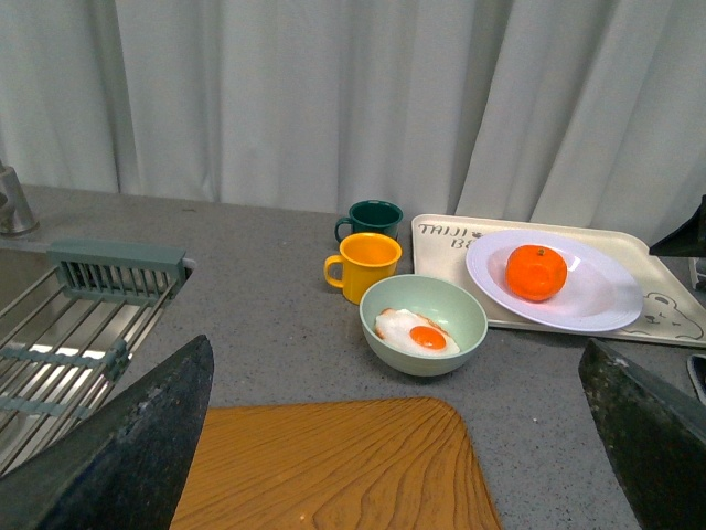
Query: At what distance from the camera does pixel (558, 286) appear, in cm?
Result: around 55.8 cm
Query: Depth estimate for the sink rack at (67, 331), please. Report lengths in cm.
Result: around 58.1 cm
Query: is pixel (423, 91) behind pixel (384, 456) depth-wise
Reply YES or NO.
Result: YES
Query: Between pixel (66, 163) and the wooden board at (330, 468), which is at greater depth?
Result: pixel (66, 163)
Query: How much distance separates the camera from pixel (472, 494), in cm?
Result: around 35.1 cm
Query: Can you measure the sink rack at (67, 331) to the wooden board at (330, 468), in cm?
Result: around 43.1 cm
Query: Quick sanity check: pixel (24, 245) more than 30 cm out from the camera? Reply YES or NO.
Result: YES
